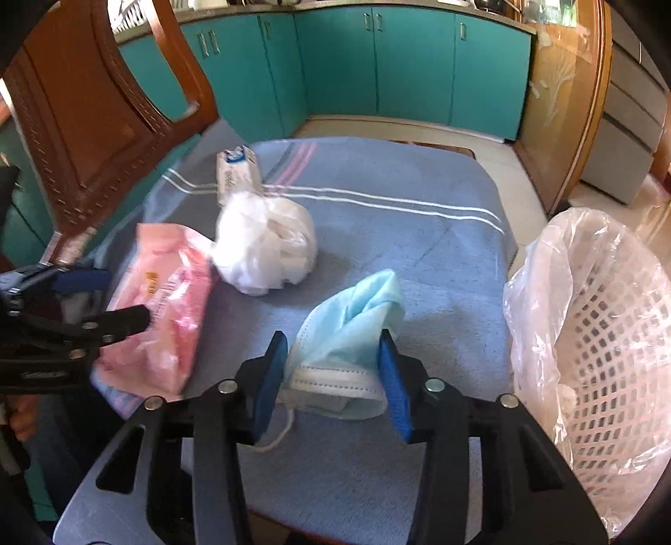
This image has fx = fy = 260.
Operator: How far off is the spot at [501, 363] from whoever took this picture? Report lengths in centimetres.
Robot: 12.8
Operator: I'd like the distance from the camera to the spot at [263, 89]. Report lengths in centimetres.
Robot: 89.8
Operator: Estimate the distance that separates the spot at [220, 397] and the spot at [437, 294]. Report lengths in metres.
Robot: 0.148
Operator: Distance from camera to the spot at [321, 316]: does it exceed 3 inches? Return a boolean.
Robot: True
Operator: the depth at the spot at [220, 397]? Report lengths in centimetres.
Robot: 6.7
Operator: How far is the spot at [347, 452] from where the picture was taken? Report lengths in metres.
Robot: 0.116
